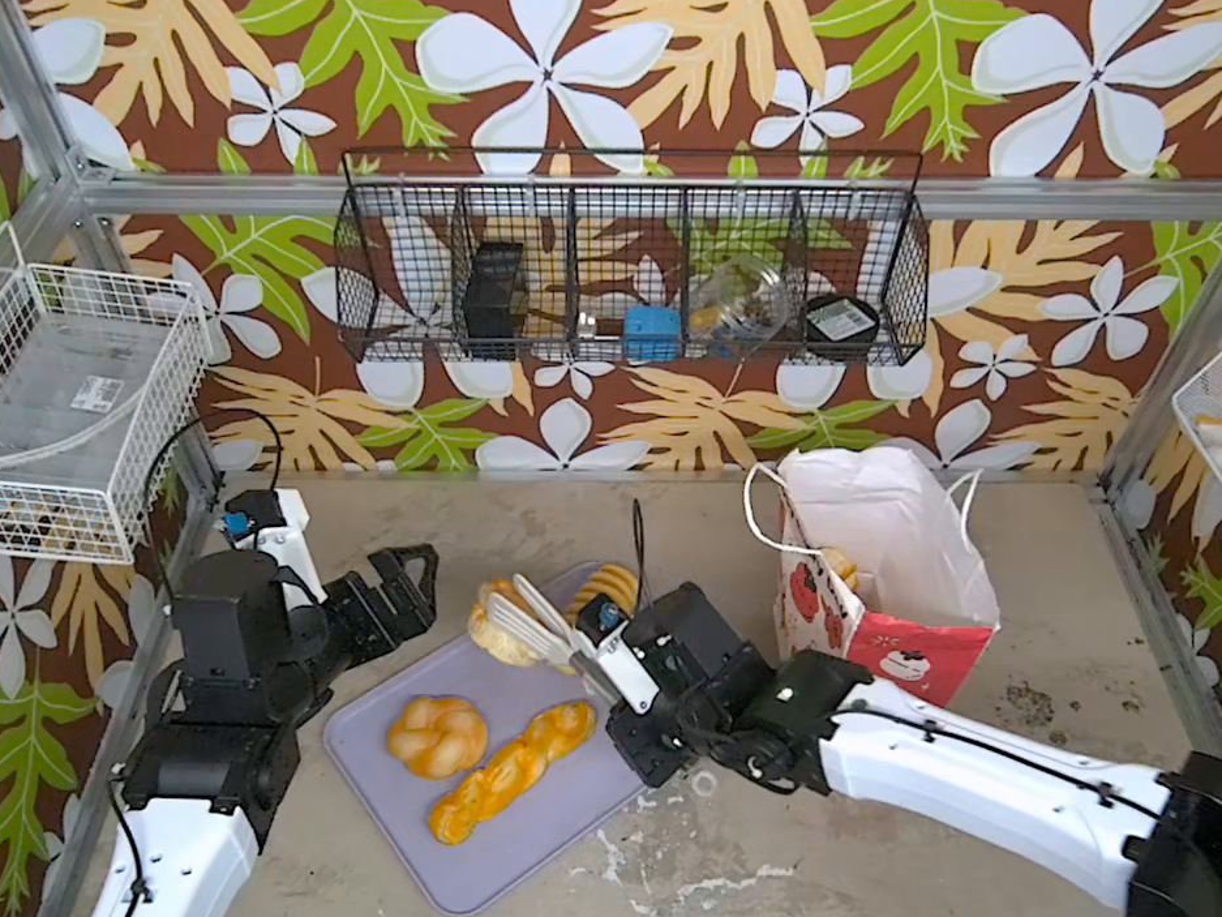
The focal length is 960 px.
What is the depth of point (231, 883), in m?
0.522
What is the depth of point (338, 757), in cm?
96.8
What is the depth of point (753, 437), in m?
1.236
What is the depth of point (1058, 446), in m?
1.247
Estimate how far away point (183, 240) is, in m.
1.018
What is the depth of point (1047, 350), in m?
1.133
